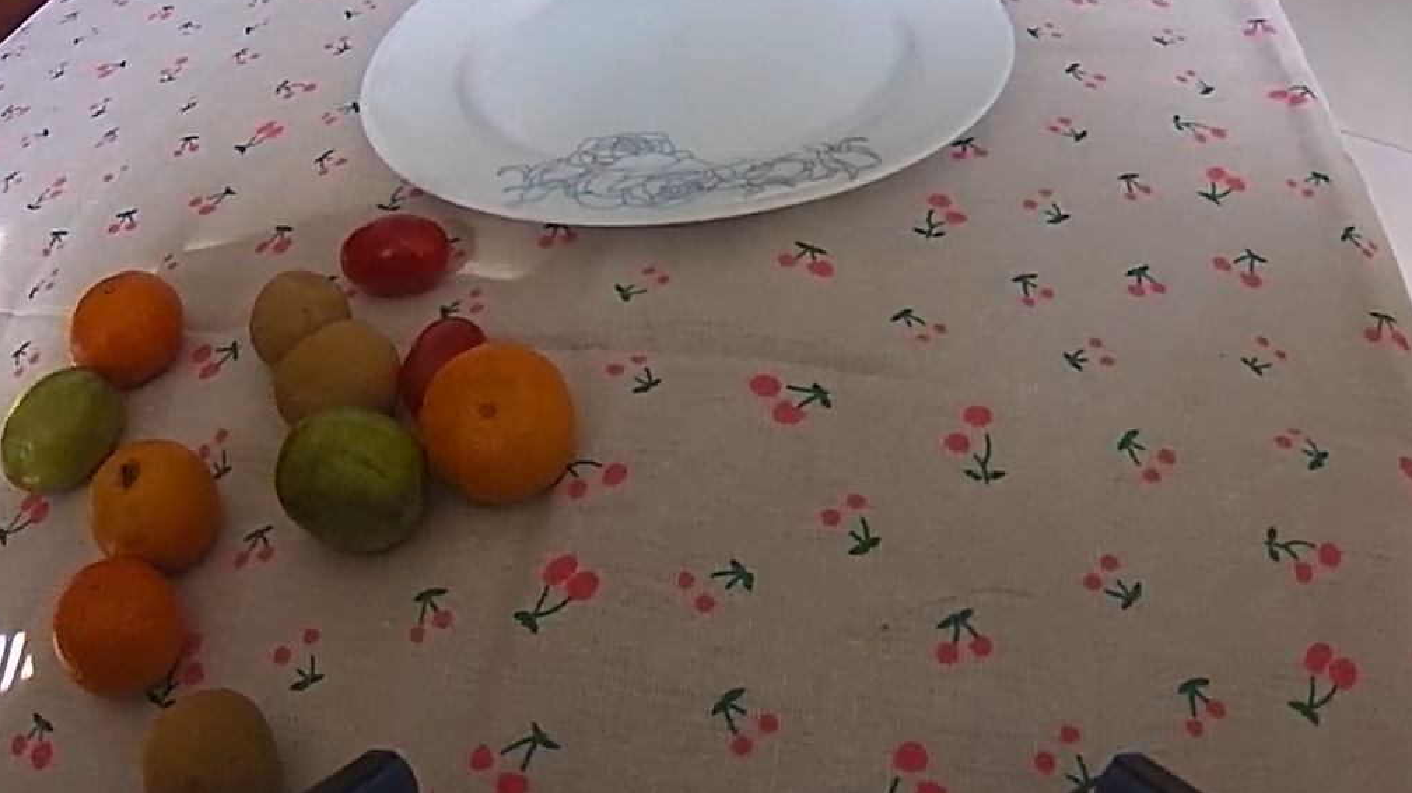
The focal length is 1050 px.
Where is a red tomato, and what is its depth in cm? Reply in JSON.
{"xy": [392, 256], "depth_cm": 25.0}
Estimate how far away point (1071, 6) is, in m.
0.336
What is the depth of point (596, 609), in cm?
20.2
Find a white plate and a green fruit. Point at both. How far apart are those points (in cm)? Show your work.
White plate: at (718, 60), depth ≈ 31.0 cm
Green fruit: at (353, 470), depth ≈ 19.7 cm
Gap in the image plane ≈ 15.2 cm
Depth gap = 31.0 - 19.7 = 11.3 cm
Straight-line distance = √(gap in the image plane² + depth gap²) = √(15.2² + 11.3²) = 18.9 cm
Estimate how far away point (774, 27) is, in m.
0.320
